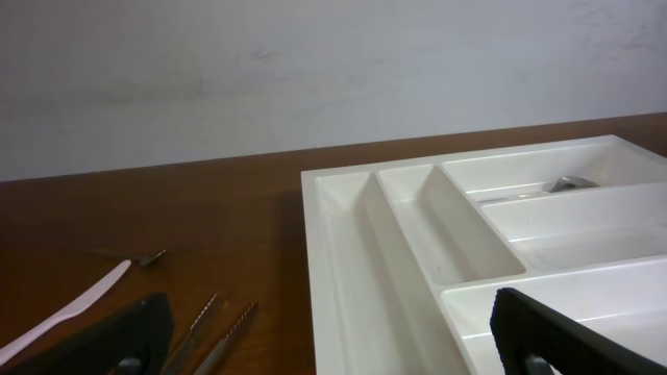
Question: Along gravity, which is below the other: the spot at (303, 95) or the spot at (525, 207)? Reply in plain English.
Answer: The one that's lower is the spot at (525, 207).

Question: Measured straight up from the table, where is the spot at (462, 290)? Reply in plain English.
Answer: Relative to the table, the height of the spot at (462, 290) is 50 mm.

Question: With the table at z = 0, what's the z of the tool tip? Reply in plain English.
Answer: To bring its tips level with the table, the hand must descend 172 mm.

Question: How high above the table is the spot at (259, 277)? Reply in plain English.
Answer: The spot at (259, 277) is 0 mm above the table.

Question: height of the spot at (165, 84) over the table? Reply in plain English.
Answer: Measured up from the table, the spot at (165, 84) is at 137 mm.

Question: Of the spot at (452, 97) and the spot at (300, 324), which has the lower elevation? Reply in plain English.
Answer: The one that's lower is the spot at (300, 324).

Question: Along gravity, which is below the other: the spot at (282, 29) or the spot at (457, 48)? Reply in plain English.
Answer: Of the spot at (282, 29) and the spot at (457, 48), the spot at (457, 48) is lower.

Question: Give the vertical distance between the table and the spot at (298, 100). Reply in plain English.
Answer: Measured up from the table, the spot at (298, 100) is at 89 mm.

